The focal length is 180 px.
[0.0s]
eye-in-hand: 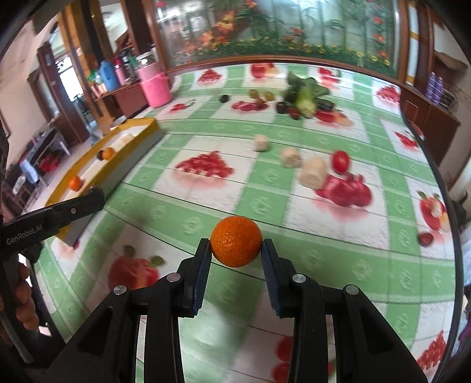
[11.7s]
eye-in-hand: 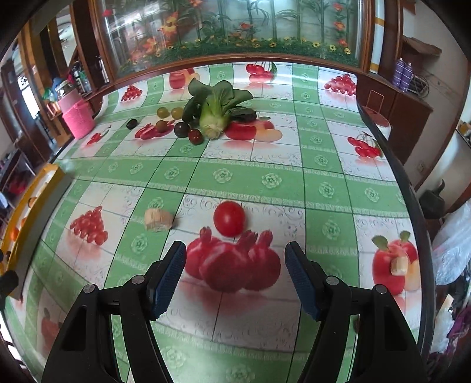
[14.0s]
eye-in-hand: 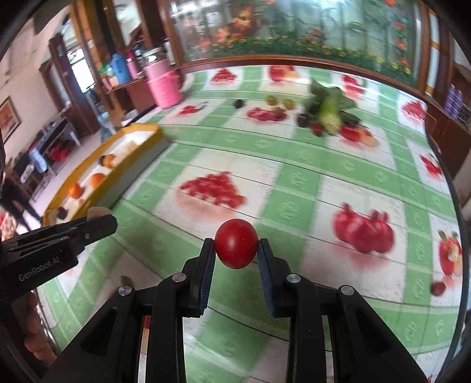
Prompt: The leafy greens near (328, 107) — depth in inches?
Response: about 10.1 in

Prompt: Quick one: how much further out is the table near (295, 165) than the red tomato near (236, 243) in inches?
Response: about 5.2 in

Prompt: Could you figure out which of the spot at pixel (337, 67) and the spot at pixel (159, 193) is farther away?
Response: the spot at pixel (337, 67)

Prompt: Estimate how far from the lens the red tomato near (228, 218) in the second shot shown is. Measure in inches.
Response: about 5.9 in

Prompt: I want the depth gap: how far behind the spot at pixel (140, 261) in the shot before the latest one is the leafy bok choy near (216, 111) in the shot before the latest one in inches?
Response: about 3.7 in

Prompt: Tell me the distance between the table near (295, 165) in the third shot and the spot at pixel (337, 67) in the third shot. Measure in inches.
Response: about 38.6 in

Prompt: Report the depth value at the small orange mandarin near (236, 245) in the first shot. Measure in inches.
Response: about 4.2 in

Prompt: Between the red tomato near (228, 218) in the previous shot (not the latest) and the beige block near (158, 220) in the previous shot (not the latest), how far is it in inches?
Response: about 2.5 in

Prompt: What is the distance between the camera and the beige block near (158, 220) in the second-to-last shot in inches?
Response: about 6.1 in

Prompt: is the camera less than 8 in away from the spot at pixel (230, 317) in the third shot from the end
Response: yes

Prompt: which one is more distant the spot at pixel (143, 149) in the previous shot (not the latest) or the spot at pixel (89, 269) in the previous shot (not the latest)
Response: the spot at pixel (143, 149) in the previous shot (not the latest)

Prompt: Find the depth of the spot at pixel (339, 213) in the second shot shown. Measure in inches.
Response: about 6.7 in

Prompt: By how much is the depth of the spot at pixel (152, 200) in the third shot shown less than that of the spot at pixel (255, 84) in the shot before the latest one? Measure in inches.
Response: 4.2 in

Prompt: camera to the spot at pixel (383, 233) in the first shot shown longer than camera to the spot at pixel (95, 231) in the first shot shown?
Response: no

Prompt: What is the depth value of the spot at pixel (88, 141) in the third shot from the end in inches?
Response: about 98.7 in

